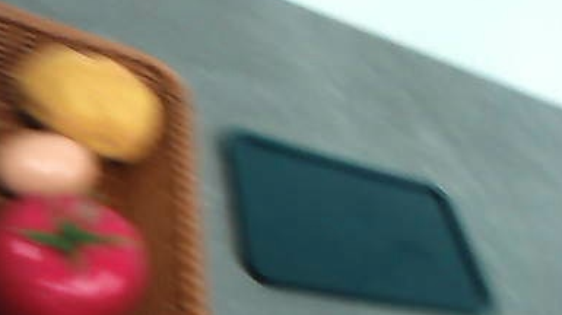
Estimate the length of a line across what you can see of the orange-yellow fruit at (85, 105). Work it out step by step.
True size ≈ 6.0 cm
Edges: (69, 137), (111, 58)
Apparent size = √((111 − 69)² + (137 − 58)²) = 89 px
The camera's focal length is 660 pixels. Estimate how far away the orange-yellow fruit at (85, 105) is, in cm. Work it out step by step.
Depth = focal length × true size / apparent size = 660 × 6.0 / 89 = 44.5 cm
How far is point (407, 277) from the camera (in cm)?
58.0
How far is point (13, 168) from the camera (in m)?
0.397
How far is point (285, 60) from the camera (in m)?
0.723
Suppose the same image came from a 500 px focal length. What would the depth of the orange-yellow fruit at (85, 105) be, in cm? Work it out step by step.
Depth = focal length × true size / apparent size = 500 × 6.0 / 89 = 33.7 cm
